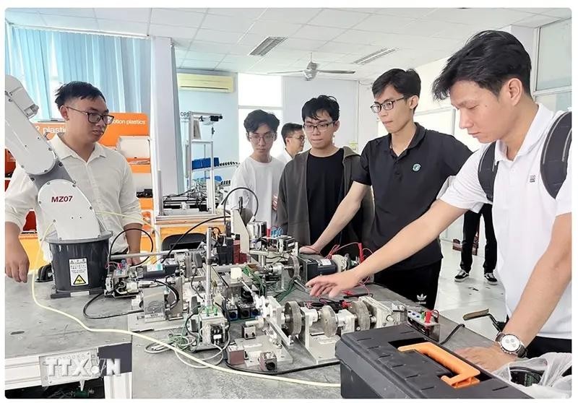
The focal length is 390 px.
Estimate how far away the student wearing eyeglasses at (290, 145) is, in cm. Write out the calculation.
Edge pixels: (291, 122), (285, 164)
Actual span ≈ 39.3 cm
Span in the image = sqrt((291 - 285)^2 + (164 - 122)^2) = 42 px
Depth = focal length * actual span / span in the image = 390 * 39.3 / 42 = 364.9 cm
